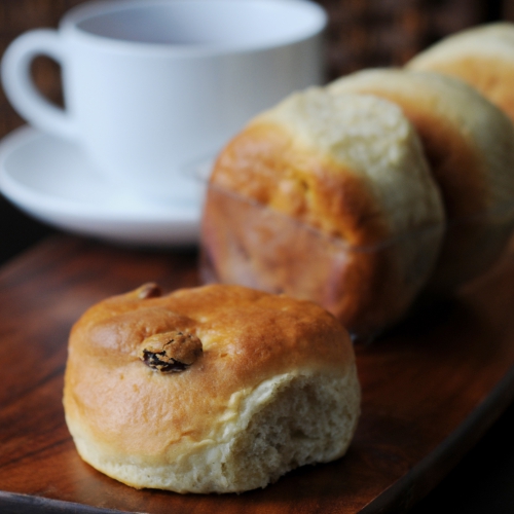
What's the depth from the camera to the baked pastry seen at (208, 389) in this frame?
0.306 metres
